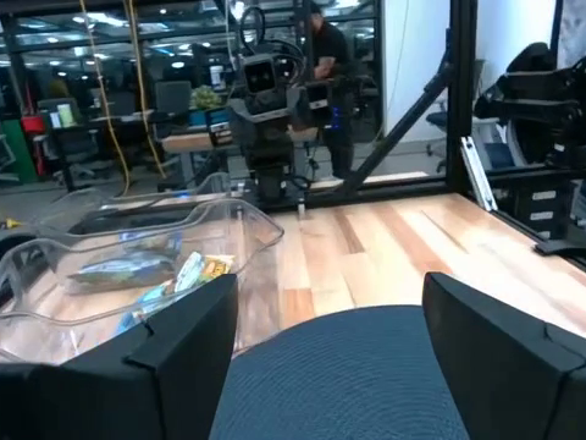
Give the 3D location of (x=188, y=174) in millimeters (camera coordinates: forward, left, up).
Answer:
(2087, 549, 240)

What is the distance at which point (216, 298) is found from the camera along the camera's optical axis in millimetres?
88

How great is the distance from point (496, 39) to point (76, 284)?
14.207ft

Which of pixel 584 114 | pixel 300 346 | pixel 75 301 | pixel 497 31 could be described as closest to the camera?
pixel 300 346

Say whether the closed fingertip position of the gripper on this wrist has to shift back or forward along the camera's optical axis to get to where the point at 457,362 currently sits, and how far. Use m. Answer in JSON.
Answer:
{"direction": "back", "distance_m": 0.022}

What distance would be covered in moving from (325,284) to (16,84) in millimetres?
5372

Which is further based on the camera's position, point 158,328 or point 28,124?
point 28,124

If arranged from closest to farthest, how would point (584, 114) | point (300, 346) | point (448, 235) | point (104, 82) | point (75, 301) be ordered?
point (300, 346) → point (75, 301) → point (448, 235) → point (584, 114) → point (104, 82)

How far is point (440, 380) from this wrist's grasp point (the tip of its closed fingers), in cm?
26.4

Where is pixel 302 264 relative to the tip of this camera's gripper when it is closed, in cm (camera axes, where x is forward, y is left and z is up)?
(44.0, -0.1, -4.2)

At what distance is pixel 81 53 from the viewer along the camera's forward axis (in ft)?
14.242

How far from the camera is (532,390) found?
0.064 m

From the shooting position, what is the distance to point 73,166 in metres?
4.588

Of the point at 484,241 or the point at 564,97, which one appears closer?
the point at 484,241

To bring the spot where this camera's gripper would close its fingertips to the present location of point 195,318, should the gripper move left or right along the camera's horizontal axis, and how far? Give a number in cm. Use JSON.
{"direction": "left", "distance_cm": 3.0}

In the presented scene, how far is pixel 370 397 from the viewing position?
1.024ft

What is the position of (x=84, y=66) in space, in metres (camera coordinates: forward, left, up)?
(4.358, 2.292, 1.686)

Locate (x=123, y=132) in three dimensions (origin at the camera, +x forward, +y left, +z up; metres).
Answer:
(4.252, 1.813, 0.935)

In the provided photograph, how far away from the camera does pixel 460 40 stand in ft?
2.202

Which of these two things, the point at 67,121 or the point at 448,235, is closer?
the point at 448,235

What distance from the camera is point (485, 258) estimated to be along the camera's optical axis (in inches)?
20.18

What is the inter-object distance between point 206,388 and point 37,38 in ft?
18.155

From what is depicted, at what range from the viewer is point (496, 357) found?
0.239ft

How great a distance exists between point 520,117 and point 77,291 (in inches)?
35.95

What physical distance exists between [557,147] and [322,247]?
550 mm

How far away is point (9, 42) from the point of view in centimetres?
442.8

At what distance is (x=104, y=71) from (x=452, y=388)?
4967 millimetres
